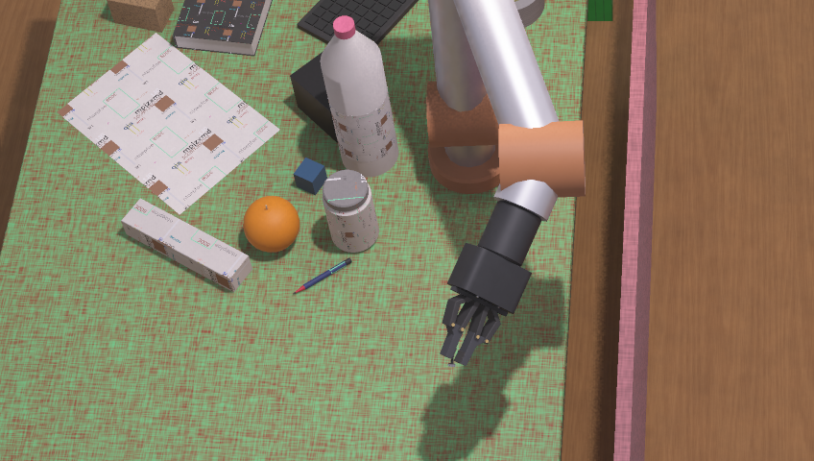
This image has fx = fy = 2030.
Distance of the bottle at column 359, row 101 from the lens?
Approximately 9.6 ft
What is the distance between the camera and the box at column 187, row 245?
Approximately 9.8 ft
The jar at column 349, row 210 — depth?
Approximately 9.6 ft
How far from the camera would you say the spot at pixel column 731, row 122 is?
Approximately 12.5 ft
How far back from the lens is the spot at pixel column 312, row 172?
Approximately 10.0 ft
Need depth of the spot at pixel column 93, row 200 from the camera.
Approximately 10.2 ft
